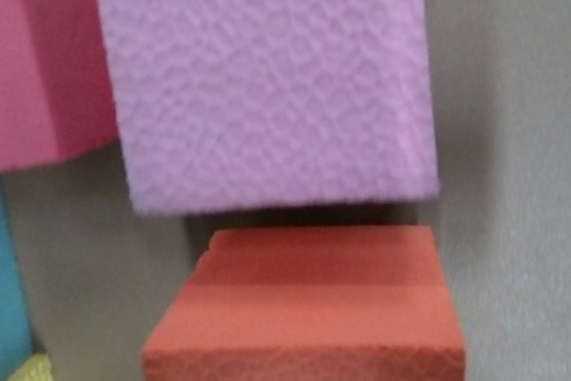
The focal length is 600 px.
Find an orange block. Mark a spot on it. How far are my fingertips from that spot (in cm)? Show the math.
Where the fingertips would meet: at (321, 364), depth ≈ 16.4 cm
Orange block: at (304, 361), depth ≈ 11.1 cm
Forward = object depth - fingertip depth = 11.1 - 16.4 = -5.3 cm
Right of the fingertips ≈ 0.0 cm
Down from the fingertips ≈ -2.0 cm
Total distance = √(forward² + right² + down²) = √((-5.3)² + 0.0² + (-2.0)²) = 5.7 cm
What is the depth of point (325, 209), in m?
0.18
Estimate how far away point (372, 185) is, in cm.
11.0
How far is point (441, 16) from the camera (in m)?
0.17
